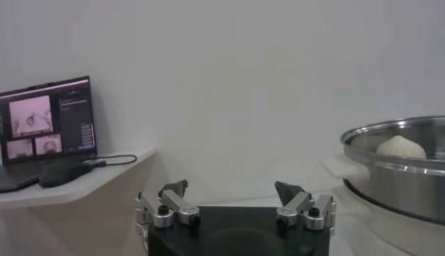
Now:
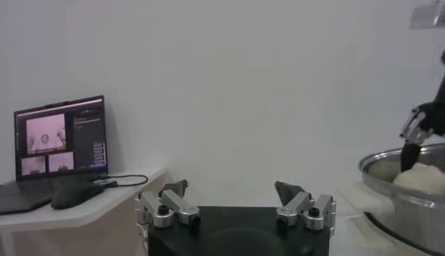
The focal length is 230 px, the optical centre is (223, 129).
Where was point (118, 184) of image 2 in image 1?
[107, 163]
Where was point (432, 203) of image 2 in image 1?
[405, 167]
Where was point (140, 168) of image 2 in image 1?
[130, 148]
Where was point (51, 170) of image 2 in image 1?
[38, 152]
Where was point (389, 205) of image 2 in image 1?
[366, 172]
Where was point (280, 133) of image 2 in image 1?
[268, 111]
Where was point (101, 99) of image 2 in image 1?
[87, 79]
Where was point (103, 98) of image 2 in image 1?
[89, 79]
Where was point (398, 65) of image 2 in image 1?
[383, 43]
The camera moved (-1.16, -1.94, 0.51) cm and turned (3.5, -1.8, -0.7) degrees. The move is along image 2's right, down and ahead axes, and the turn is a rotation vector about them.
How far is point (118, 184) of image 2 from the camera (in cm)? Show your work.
In image 1: (107, 163)
Lens distortion: small
With the camera's turn undone = (107, 163) rotated by (-3.5, 1.8, 0.7) degrees = (114, 175)
Shift in y = 175 − 184 = -9 px, too small to triangulate
Depth by eye ≈ 56.4 cm
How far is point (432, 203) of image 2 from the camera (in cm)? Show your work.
In image 1: (405, 167)
Lens distortion: small
With the camera's turn undone = (405, 167) rotated by (-3.5, 1.8, 0.7) degrees = (419, 185)
Shift in y = 185 − 203 = -18 px
Pixels from centre = 185 − 129 = 56 px
Depth = (focal length × move down − pixels from centre × move ahead) / shift = (230 × (-1.94) − 56 × 0.51) / (-18) = (-446.2 − 28.56) / (-18) = -474.76 / (-18) = 26.4 cm
